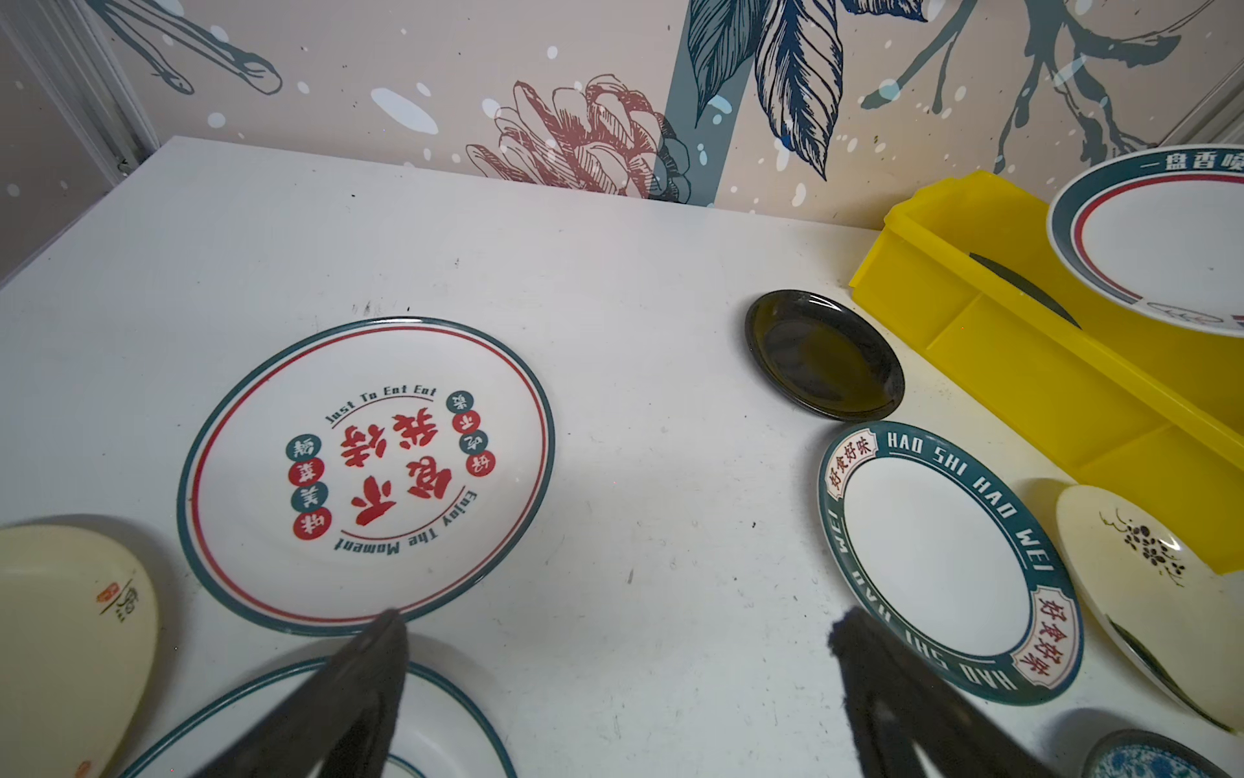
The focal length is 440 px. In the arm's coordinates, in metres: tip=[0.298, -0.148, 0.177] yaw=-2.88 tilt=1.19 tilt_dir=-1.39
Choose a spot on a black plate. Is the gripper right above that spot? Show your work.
Black plate: at (823, 354)
Going straight down, the gripper lands at: (549, 721)
Offset right in the picture ≈ 0.231 m
Offset up in the picture ≈ 0.263 m
Picture right, in the arm's axes = (cos(yaw), sin(yaw)) = (cos(-2.88), sin(-2.88)) = (-0.966, -0.259)
Picture up, in the arm's axes = (-sin(yaw), cos(yaw)) = (0.259, -0.966)
Move = offset right × picture right + offset up × picture up = 0.231 × (-0.966, -0.259) + 0.263 × (0.259, -0.966) = (-0.155, -0.314) m
Goal = tip + move = (0.298, -0.148) + (-0.155, -0.314) = (0.143, -0.462) m
Length of the move = √((-0.155)² + (-0.314)²) = 0.350 m
Lined up (within 0.02 m)? 0.350 ≥ 0.02, so no
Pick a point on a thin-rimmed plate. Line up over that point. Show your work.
Thin-rimmed plate: at (369, 463)
Going straight down, the gripper lands at: (549, 721)
Offset right in the picture ≈ -0.125 m
Offset up in the picture ≈ 0.120 m
Picture right, in the arm's axes = (cos(yaw), sin(yaw)) = (cos(-2.88), sin(-2.88)) = (-0.966, -0.259)
Picture up, in the arm's axes = (-sin(yaw), cos(yaw)) = (0.259, -0.966)
Move = offset right × picture right + offset up × picture up = -0.125 × (-0.966, -0.259) + 0.120 × (0.259, -0.966) = (0.152, -0.084) m
Goal = tip + move = (0.298, -0.148) + (0.152, -0.084) = (0.450, -0.232) m
Length of the move = √(0.152² + (-0.084)²) = 0.174 m
Lined up already (within 0.02 m)? 0.174 ≥ 0.02, so no
